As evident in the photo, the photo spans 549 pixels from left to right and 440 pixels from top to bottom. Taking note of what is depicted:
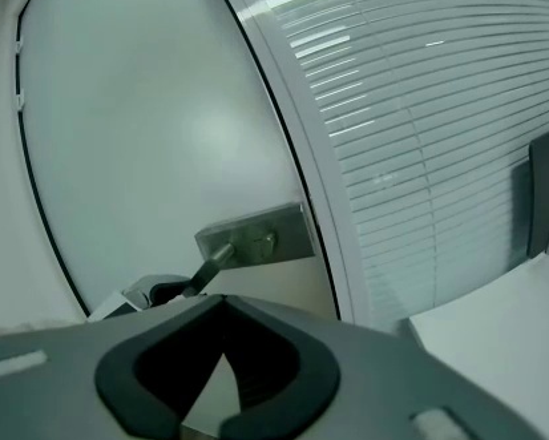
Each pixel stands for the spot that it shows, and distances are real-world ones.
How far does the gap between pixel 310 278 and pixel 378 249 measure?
0.135m

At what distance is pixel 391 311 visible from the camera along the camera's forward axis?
392mm

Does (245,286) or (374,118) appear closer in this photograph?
(374,118)

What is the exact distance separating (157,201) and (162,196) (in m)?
0.020

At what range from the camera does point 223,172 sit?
34.6 centimetres

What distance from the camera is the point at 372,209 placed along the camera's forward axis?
339 mm

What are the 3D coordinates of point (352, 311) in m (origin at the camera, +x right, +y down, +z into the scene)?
(0.153, 0.173, 0.373)

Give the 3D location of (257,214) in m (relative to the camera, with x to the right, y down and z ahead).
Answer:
(-0.030, -0.009, 0.361)

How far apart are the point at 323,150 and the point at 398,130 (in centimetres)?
13.5

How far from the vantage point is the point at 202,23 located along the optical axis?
10.21 inches

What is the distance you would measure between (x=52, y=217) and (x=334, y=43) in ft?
3.031

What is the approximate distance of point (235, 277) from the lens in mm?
409

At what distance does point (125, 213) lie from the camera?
38.9 cm

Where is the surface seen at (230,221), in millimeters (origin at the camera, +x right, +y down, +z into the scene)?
(-81, 3, 369)

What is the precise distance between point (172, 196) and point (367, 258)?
0.391 metres

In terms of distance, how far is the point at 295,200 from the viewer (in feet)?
1.148

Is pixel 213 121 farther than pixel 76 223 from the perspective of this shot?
No

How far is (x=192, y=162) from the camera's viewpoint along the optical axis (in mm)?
345

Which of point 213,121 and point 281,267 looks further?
point 281,267

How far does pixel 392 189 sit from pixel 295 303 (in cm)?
28.2

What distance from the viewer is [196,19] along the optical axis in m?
0.256
